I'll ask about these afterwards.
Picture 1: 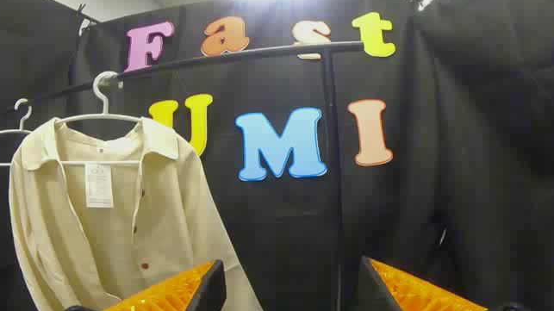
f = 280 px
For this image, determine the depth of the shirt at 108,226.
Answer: Looking through the camera, the shirt at 108,226 is about 44.6 cm away.
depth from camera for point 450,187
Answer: Point 450,187 is at a depth of 99.1 cm.
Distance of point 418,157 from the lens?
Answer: The distance between the lens and point 418,157 is 111.4 cm.
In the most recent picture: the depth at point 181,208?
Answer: The distance between the camera and point 181,208 comes out to 49.5 cm.
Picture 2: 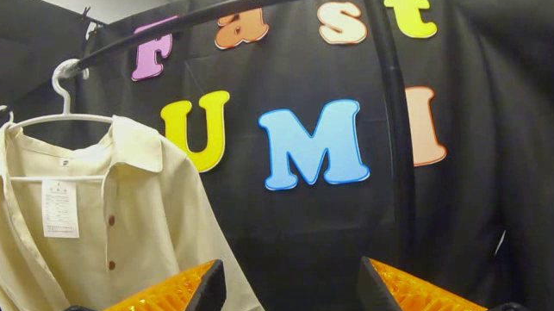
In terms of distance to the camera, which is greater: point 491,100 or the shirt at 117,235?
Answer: Of point 491,100 and the shirt at 117,235, the one with the larger depth is point 491,100.
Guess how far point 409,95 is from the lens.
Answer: The estimated depth of point 409,95 from the camera is 92.0 cm.
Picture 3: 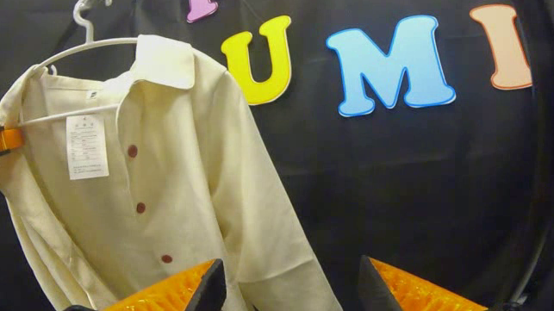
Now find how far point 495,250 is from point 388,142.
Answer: Straight-line distance, point 388,142 to point 495,250: 66.1 cm.
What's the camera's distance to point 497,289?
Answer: Point 497,289 sits 75.0 cm from the camera.
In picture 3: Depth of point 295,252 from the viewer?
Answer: The estimated depth of point 295,252 from the camera is 33.9 cm.
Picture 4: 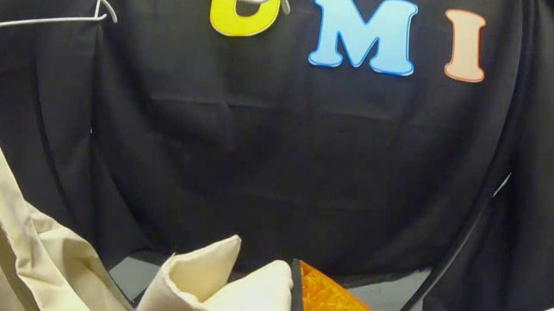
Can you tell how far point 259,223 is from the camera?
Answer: The depth of point 259,223 is 114.1 cm.
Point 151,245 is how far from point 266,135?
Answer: The vector from point 266,135 to point 151,245 has a length of 85.8 cm.
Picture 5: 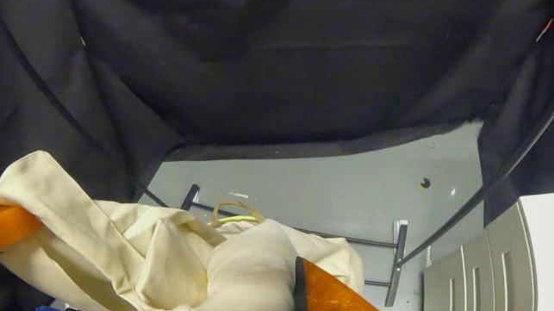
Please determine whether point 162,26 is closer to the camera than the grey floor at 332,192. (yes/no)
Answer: Yes
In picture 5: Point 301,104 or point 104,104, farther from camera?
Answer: Ranking point 301,104 and point 104,104 by depth, the farther comes out as point 301,104.
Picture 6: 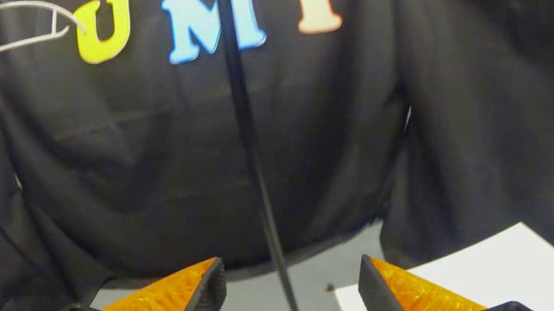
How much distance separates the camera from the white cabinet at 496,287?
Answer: The distance between the lens and the white cabinet at 496,287 is 35.6 cm.
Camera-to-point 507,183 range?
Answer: In camera coordinates, point 507,183 has a depth of 56.1 cm.
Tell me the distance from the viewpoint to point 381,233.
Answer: The distance between the camera and point 381,233 comes out to 132.7 cm.
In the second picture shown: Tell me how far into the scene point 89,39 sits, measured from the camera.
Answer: By my estimate, point 89,39 is 119.4 cm from the camera.
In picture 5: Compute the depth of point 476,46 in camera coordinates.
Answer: Point 476,46 has a depth from the camera of 78.7 cm.
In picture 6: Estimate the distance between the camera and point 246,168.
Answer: Point 246,168 is at a depth of 111.6 cm.
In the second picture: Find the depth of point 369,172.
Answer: The depth of point 369,172 is 93.8 cm.
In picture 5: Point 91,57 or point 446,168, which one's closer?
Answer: For point 446,168 versus point 91,57, closer to the camera is point 91,57.
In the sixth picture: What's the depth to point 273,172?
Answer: By my estimate, point 273,172 is 113.7 cm from the camera.
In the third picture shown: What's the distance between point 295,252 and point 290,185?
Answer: A straight line from point 295,252 to point 290,185 would be 65.3 cm long.
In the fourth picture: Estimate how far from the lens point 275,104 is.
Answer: In camera coordinates, point 275,104 has a depth of 94.6 cm.
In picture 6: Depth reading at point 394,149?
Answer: By my estimate, point 394,149 is 116.2 cm from the camera.
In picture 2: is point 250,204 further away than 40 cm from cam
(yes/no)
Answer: Yes
